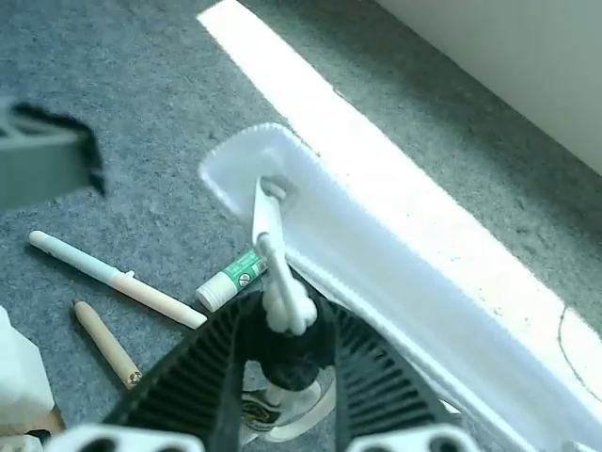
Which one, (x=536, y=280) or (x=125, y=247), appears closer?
(x=125, y=247)

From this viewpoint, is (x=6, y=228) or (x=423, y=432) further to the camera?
(x=6, y=228)

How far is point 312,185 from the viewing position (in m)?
0.122

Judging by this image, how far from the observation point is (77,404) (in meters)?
0.251

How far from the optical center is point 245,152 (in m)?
0.119

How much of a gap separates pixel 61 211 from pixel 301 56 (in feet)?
0.988

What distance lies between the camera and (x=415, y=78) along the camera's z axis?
0.496 metres

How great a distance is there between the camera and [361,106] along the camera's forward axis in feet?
1.469

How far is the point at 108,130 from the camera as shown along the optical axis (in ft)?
1.216

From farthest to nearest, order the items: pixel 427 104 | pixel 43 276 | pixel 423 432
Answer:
pixel 427 104 > pixel 43 276 > pixel 423 432

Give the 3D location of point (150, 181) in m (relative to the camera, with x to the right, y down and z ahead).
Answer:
(-0.133, -0.037, 0.347)

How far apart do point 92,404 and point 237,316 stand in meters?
0.196

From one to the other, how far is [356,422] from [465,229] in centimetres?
32.3

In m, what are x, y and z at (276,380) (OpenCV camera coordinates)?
(-0.010, 0.041, 0.113)

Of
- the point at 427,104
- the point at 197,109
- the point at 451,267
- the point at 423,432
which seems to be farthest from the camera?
the point at 427,104

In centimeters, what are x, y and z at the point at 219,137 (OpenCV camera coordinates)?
(-8.5, -8.2, 38.8)

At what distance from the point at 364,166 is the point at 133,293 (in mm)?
227

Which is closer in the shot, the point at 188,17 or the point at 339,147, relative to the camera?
the point at 339,147

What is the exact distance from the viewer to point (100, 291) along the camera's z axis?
292mm

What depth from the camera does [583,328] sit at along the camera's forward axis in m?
0.339

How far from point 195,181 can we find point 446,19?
369 millimetres

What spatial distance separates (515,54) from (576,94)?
3.04 inches

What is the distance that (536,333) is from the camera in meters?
0.328
